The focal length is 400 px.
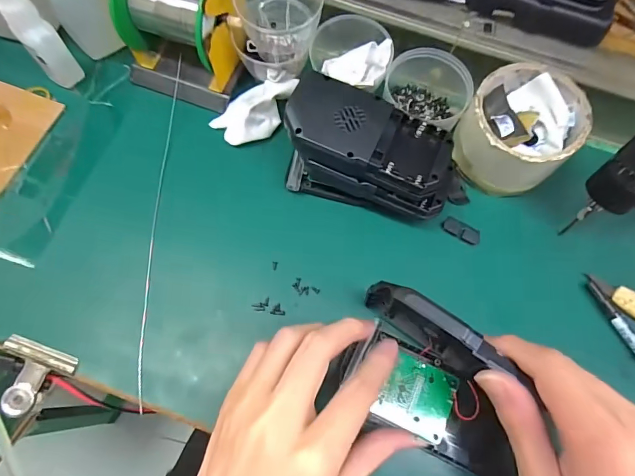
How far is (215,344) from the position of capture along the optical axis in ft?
0.928

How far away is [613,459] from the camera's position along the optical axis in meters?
0.174

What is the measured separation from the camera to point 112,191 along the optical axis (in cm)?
33.1

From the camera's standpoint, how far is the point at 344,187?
296 mm

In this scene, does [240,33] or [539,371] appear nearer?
[539,371]

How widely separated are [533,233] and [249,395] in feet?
0.804

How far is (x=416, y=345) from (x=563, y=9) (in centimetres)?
26.5

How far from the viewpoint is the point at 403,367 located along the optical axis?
0.269m

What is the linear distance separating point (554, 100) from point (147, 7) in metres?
0.304

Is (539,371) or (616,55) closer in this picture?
(539,371)

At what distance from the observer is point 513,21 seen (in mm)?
304

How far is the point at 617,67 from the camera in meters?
0.301

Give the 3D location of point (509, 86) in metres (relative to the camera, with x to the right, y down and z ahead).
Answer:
(0.150, -0.118, 0.314)

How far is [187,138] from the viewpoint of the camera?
330 millimetres

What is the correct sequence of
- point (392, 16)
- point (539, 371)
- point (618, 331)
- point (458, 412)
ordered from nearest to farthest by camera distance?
point (539, 371), point (458, 412), point (618, 331), point (392, 16)

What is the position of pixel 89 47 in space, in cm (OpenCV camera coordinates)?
(-19.4, -16.2, 34.7)

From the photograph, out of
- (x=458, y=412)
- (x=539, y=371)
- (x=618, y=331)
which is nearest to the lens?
(x=539, y=371)

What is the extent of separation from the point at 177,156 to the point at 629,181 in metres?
0.318

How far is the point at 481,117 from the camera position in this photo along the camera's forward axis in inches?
11.02

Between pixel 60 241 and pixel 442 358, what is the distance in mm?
291

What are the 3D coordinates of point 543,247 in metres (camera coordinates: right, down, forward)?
(0.176, 0.007, 0.314)

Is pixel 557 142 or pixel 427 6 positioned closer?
pixel 557 142

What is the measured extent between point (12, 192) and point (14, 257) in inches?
2.08
